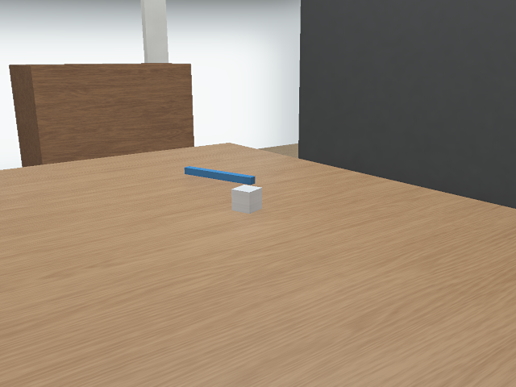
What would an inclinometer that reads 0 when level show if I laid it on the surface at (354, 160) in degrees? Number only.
90

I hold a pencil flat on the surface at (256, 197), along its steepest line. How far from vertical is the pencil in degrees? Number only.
0

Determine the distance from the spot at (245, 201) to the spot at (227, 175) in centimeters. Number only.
17.8

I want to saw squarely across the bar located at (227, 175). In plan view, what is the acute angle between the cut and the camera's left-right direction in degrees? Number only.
55

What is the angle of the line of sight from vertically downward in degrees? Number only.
75

